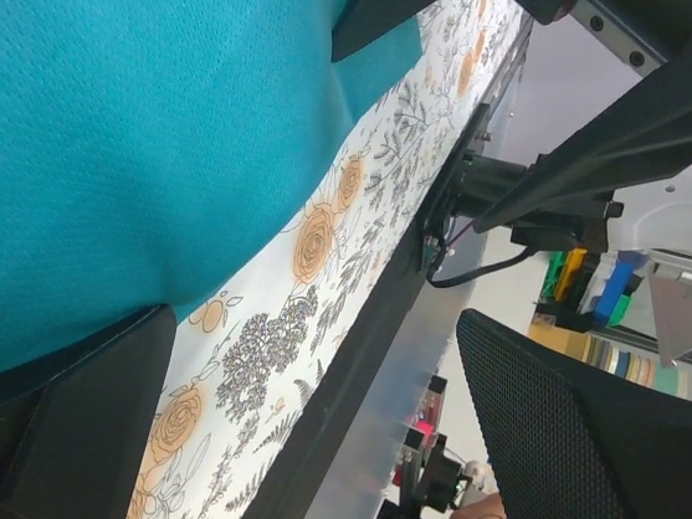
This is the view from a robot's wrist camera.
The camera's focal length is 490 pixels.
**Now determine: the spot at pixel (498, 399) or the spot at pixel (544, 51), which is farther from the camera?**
spot at pixel (544, 51)

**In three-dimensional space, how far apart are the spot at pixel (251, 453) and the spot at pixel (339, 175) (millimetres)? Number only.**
151

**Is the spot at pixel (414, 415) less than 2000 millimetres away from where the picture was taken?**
Yes.

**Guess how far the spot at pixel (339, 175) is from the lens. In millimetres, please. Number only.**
247

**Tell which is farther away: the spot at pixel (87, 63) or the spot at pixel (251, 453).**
spot at pixel (251, 453)

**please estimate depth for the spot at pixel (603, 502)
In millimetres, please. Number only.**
76

